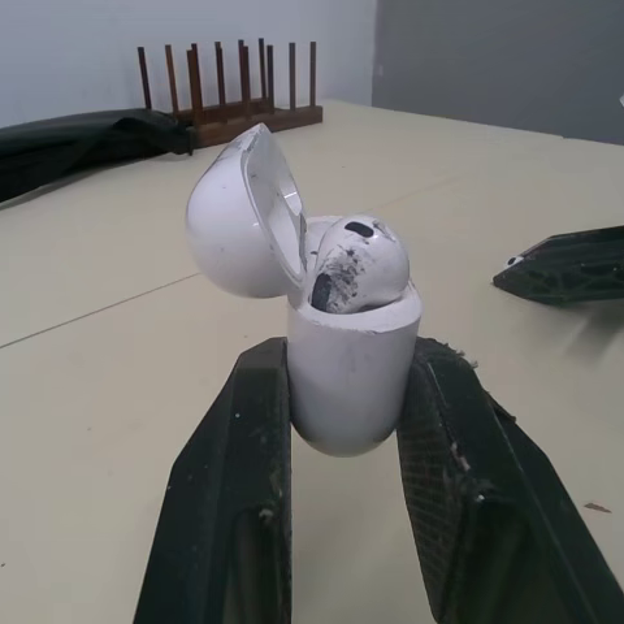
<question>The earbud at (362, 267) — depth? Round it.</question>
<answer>about 7 centimetres</answer>
